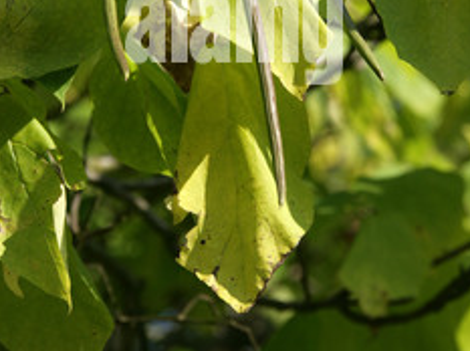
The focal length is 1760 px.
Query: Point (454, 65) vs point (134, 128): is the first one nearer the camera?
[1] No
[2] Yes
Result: 2
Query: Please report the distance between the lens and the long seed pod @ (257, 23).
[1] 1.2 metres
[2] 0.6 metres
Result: 1
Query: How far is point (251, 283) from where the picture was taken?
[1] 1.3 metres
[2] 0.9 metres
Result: 1
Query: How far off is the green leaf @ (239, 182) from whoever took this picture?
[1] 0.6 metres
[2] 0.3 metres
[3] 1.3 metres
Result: 3
